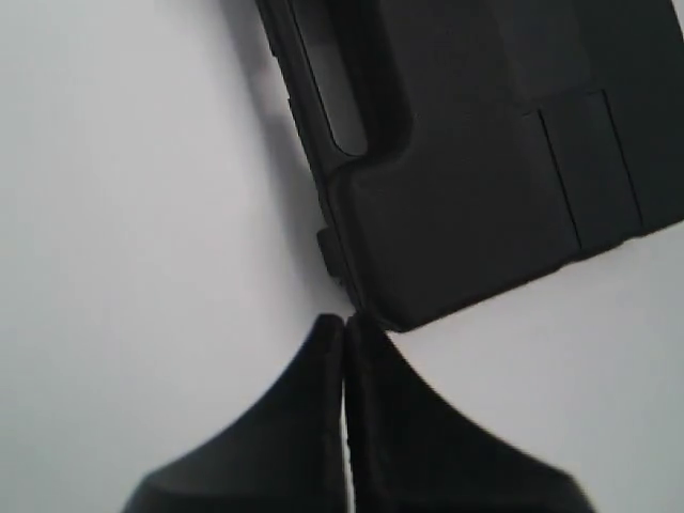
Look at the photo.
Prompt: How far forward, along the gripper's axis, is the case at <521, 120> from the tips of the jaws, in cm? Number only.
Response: 16

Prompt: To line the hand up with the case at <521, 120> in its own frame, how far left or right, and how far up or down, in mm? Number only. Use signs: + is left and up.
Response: -86, 33

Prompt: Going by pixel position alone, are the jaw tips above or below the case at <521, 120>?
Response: below

